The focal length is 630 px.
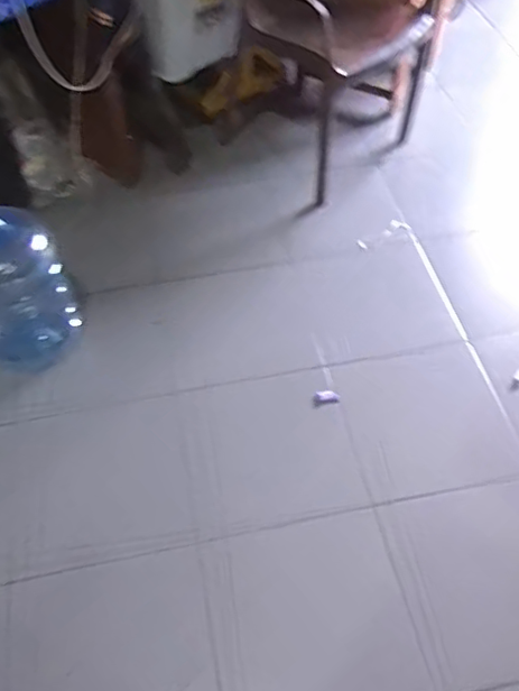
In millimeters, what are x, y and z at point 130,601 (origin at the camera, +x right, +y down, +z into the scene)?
(-268, 534, 1300)

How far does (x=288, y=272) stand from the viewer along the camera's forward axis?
1.909 meters

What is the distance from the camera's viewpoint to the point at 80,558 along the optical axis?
53.03 inches

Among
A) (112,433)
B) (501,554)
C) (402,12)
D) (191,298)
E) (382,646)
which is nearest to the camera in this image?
(382,646)

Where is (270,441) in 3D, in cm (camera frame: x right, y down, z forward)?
(2.7, 23.4, 152.9)

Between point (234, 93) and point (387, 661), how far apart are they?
1789 mm

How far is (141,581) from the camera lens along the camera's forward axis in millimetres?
1325

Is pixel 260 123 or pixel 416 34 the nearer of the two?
pixel 416 34

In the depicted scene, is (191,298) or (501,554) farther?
(191,298)

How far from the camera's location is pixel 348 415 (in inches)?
62.62

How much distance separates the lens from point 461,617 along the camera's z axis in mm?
1312

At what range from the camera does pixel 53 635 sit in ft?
4.176

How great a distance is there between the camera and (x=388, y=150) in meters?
2.248

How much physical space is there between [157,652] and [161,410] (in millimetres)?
573

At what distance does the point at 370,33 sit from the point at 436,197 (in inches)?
22.67

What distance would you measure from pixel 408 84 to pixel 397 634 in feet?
5.989

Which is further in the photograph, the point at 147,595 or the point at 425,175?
the point at 425,175

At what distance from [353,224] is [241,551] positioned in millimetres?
1106

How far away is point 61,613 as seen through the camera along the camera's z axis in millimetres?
1292

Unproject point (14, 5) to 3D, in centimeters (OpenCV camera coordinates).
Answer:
(-56.8, -78.7, 147.0)

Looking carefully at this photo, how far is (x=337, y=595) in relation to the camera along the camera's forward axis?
4.227 feet

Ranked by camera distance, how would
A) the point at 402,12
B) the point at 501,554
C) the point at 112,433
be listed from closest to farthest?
the point at 501,554 < the point at 112,433 < the point at 402,12

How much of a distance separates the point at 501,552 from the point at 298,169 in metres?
1.343
